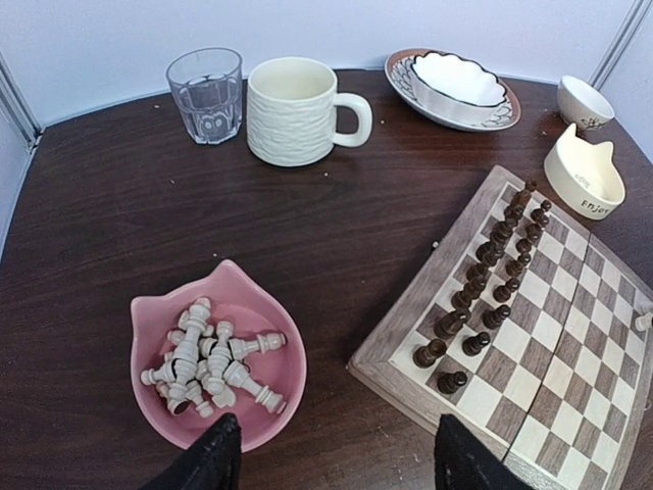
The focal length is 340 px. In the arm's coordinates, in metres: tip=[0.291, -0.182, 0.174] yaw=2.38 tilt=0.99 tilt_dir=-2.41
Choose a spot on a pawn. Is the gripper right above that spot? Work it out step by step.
Pawn: pixel (472, 346)
Going straight down, the gripper lands at: (315, 441)
Offset right in the image ~ 0.116 m
Offset up in the image ~ 0.065 m
Image right, in the arm's axes = (cos(yaw), sin(yaw)) = (cos(2.38), sin(2.38)) = (-0.724, 0.690)
Image up, in the arm's axes = (-sin(yaw), cos(yaw)) = (-0.690, -0.724)
Move = offset right * image right + offset up * image up = 0.116 * (-0.724, 0.690) + 0.065 * (-0.690, -0.724) = (-0.129, 0.033) m
Target = tip + move = (0.291, -0.182) + (-0.129, 0.033) = (0.162, -0.149) m
Distance to move = sqrt((-0.129)**2 + 0.033**2) = 0.133 m
Lined up (within 0.02 m)? 0.133 >= 0.02, so no
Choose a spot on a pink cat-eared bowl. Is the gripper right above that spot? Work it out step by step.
Pink cat-eared bowl: pixel (239, 301)
Going straight down, the gripper lands at: (315, 441)
Offset right in the image ~ -0.064 m
Offset up in the image ~ 0.102 m
Image right, in the arm's axes = (cos(yaw), sin(yaw)) = (cos(2.38), sin(2.38)) = (-0.724, 0.690)
Image up, in the arm's axes = (-sin(yaw), cos(yaw)) = (-0.690, -0.724)
Move = offset right * image right + offset up * image up = -0.064 * (-0.724, 0.690) + 0.102 * (-0.690, -0.724) = (-0.024, -0.118) m
Target = tip + move = (0.291, -0.182) + (-0.024, -0.118) = (0.267, -0.300) m
Distance to move = sqrt((-0.024)**2 + (-0.118)**2) = 0.120 m
Lined up (within 0.02 m)? 0.120 >= 0.02, so no
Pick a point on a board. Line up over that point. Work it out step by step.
Board: pixel (552, 397)
Going straight down, the gripper lands at: (315, 441)
Offset right in the image ~ 0.196 m
Offset up in the image ~ 0.018 m
Image right, in the arm's axes = (cos(yaw), sin(yaw)) = (cos(2.38), sin(2.38)) = (-0.724, 0.690)
Image up, in the arm's axes = (-sin(yaw), cos(yaw)) = (-0.690, -0.724)
Move = offset right * image right + offset up * image up = 0.196 * (-0.724, 0.690) + 0.018 * (-0.690, -0.724) = (-0.154, 0.122) m
Target = tip + move = (0.291, -0.182) + (-0.154, 0.122) = (0.137, -0.060) m
Distance to move = sqrt((-0.154)**2 + 0.122**2) = 0.196 m
Lined up before moving (within 0.02 m)? 0.196 >= 0.02, so no
